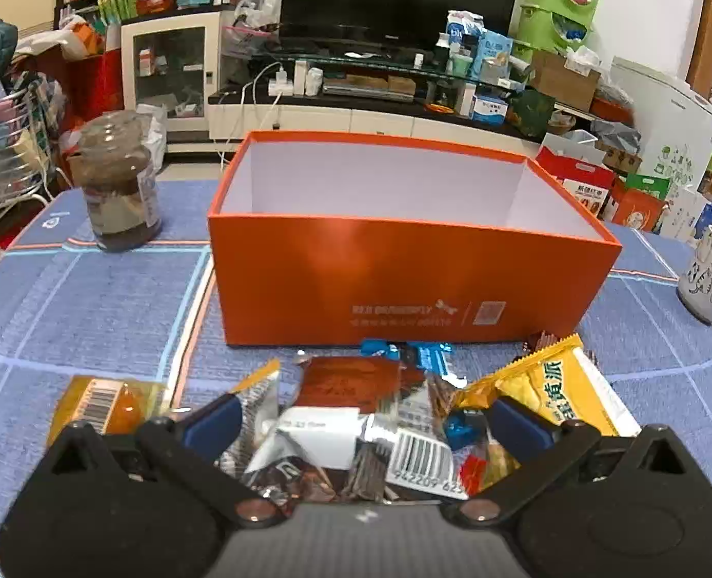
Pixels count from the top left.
(1) How far is pixel (579, 17) from me, looking through this camera (centimeters)? Return JSON.
Solution: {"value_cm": 128.9}
(2) Calculate the distance from pixel (107, 344) to pixel (328, 244). Answer in centimeters. Return JSON.
Solution: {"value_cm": 19.3}
(3) In this picture, how far from the camera is pixel (200, 104) (centimeters)? Return JSON.
Solution: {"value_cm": 146.9}
(4) What's the z-distance of pixel (286, 323) from the camera (centimeters)? Return JSON.
Solution: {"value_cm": 25.5}
(5) Where along the depth axis is pixel (394, 167), counting from the camera (centimeters)? Return JSON.
Solution: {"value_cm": 36.6}
(6) Now determine: pixel (107, 344) or pixel (350, 12), which is farther from the camera? Return JSON.
Solution: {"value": "pixel (350, 12)"}
(7) From where this photo was taken, how far away is pixel (328, 244) (centimeters)? Return JSON.
Solution: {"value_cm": 21.9}
(8) Roughly how far is pixel (394, 167) from pixel (200, 104) in the actual scene (centimeters)? Return JSON.
Solution: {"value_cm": 150.2}
